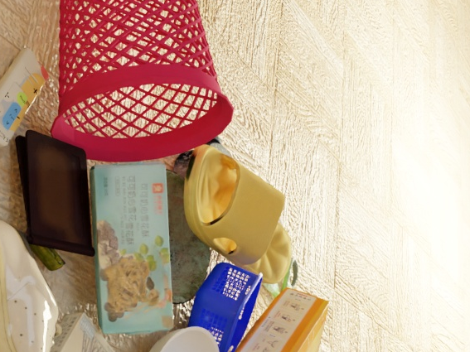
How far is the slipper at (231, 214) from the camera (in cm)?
93.1
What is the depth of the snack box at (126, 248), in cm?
78.7
